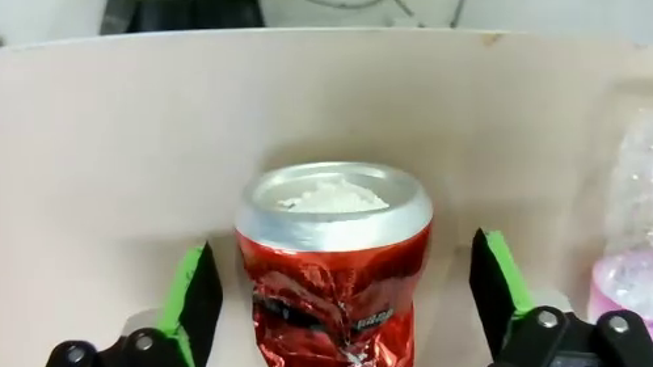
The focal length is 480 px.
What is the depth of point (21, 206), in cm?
13.9
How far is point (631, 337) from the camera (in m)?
0.080
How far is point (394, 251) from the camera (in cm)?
11.4
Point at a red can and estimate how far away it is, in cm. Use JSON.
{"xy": [332, 233], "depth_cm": 11.1}
